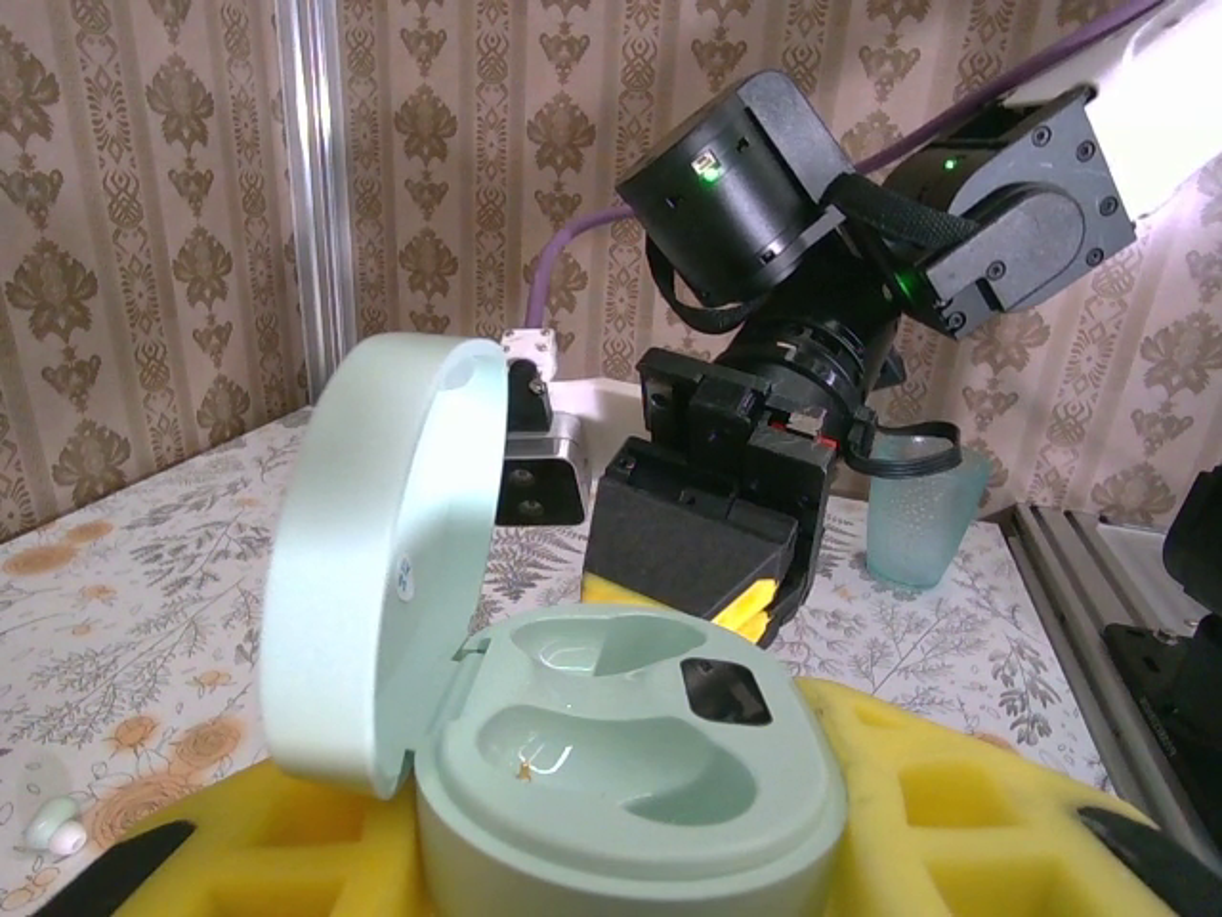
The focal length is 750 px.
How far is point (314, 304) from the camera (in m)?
0.796
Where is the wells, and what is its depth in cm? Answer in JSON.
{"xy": [611, 736], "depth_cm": 7.2}
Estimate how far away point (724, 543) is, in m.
0.210
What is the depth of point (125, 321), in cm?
59.8
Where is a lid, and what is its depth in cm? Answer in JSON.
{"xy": [373, 575], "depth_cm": 5.3}
